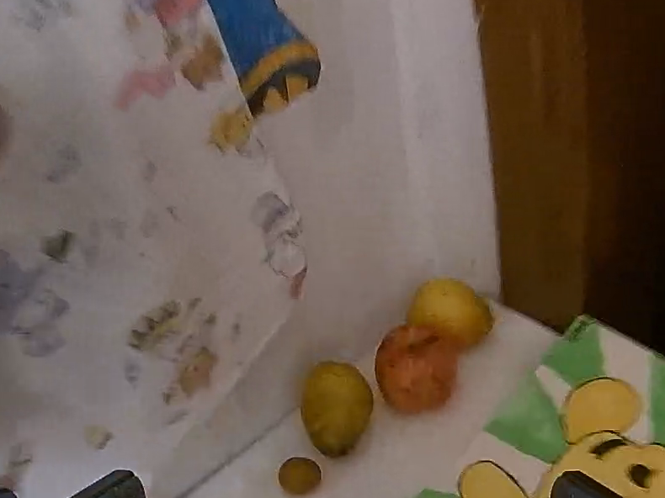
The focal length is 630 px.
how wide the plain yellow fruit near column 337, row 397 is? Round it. Close to 5 cm.
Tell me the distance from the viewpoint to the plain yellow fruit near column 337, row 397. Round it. Roughly 45 cm.
